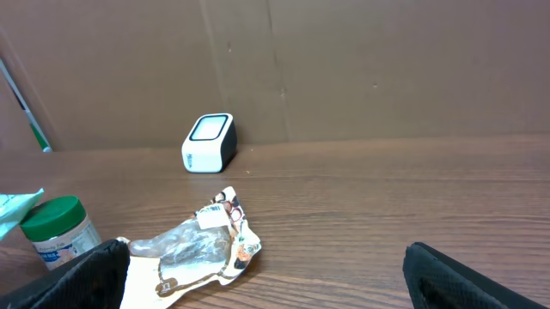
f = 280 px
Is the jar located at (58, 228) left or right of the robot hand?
left
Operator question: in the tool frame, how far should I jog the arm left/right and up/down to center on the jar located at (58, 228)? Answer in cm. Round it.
27cm left / 15cm down
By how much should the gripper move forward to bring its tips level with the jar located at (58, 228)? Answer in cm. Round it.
around 20cm
